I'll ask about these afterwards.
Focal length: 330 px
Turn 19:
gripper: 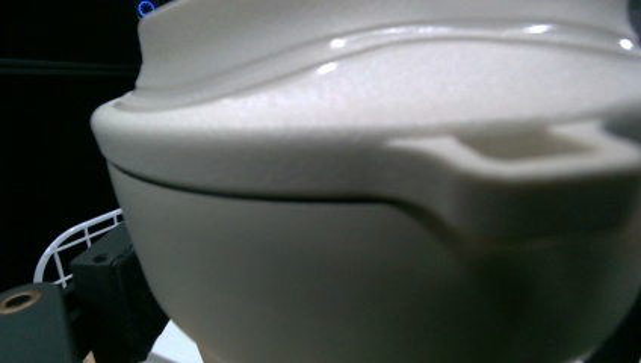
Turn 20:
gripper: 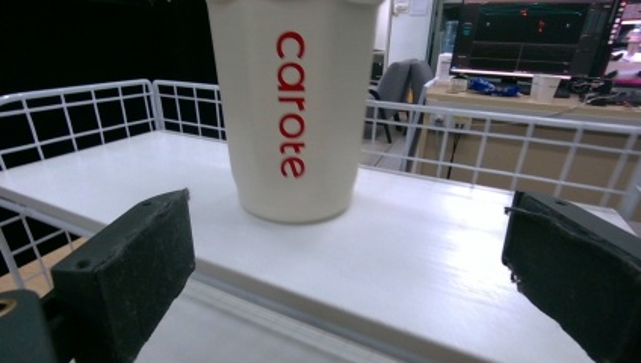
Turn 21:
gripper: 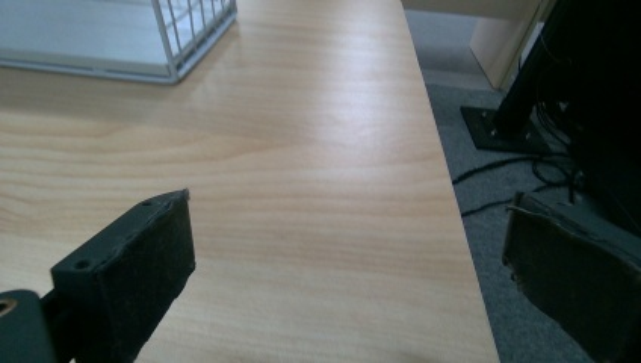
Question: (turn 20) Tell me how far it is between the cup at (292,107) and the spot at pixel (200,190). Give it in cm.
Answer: 10.2

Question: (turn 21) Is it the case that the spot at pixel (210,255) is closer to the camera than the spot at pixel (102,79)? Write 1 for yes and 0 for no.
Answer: 1

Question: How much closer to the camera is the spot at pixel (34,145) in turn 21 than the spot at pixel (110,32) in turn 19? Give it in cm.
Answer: 89.6

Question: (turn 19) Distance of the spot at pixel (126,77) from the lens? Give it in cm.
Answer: 115.1

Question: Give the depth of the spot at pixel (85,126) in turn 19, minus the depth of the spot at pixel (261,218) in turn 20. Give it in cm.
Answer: 87.1

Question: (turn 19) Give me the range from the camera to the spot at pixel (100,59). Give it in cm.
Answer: 106.9

